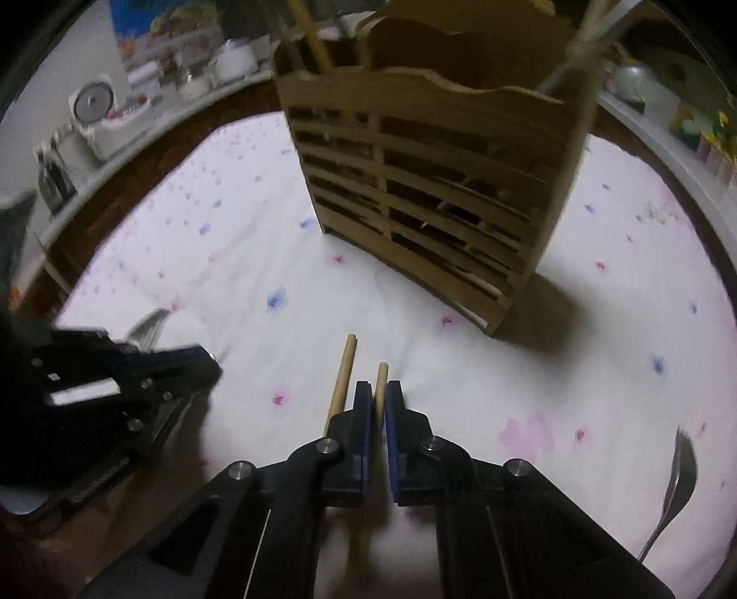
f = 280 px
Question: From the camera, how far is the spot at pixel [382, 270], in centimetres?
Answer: 16.9

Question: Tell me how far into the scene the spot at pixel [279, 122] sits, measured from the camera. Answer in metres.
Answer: 0.375

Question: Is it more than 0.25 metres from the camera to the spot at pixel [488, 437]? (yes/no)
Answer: no

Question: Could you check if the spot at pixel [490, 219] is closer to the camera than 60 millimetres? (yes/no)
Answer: no

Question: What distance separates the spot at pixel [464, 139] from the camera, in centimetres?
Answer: 7.7

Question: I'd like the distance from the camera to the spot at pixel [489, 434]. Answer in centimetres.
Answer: 11.3

